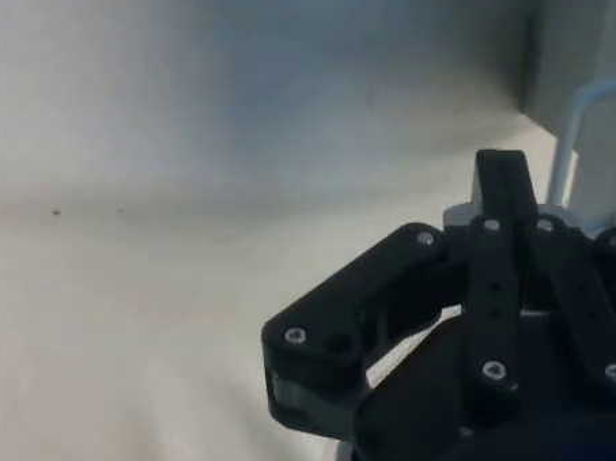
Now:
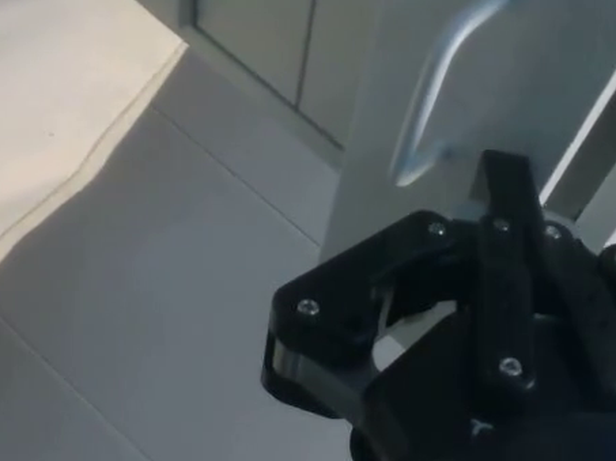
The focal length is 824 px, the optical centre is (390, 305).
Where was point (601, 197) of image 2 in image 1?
out of view
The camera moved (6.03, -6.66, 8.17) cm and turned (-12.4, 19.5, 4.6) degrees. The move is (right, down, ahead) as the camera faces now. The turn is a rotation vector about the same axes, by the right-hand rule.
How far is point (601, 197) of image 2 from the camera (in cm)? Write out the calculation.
In image 1: out of view, so can't triangulate
Depth by eye ≈ 33.4 cm
